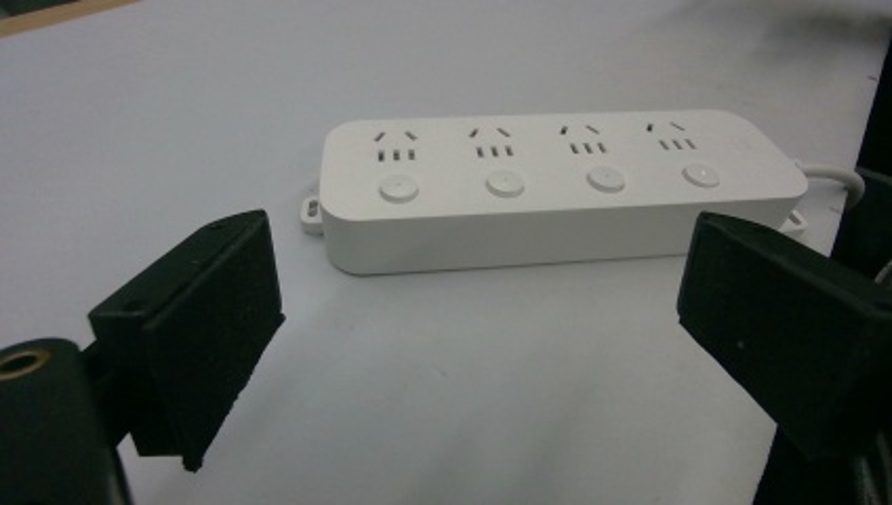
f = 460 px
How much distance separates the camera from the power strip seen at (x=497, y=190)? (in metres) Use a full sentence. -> The distance between the lens and the power strip seen at (x=497, y=190) is 0.179 metres.
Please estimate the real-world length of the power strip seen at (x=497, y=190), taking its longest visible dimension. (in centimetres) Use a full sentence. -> In real life, the power strip seen at (x=497, y=190) is about 21.6 centimetres long.
